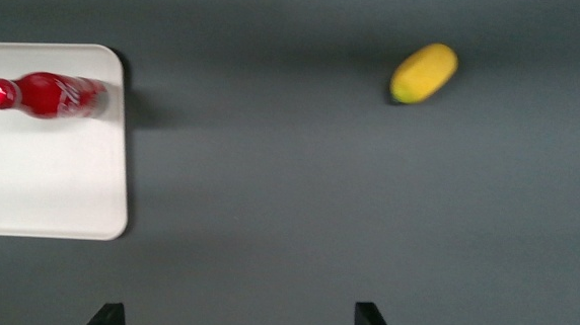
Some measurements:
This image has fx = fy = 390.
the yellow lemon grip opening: 5.3 centimeters
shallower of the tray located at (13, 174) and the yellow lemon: The yellow lemon
